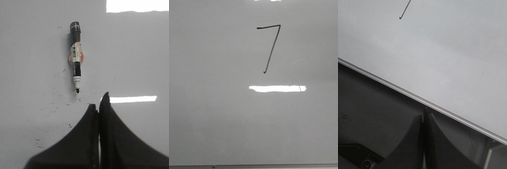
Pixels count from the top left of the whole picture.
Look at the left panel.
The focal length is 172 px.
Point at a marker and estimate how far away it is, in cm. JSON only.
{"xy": [76, 58], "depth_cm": 32.3}
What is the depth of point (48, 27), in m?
0.358
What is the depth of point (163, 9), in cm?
38.3
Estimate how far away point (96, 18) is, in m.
0.369
